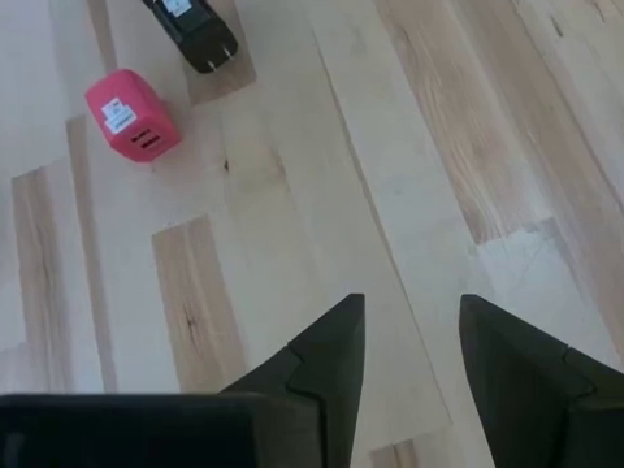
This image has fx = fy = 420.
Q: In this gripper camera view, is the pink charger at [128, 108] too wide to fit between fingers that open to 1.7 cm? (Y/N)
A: Y
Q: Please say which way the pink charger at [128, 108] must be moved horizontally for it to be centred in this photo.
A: Right
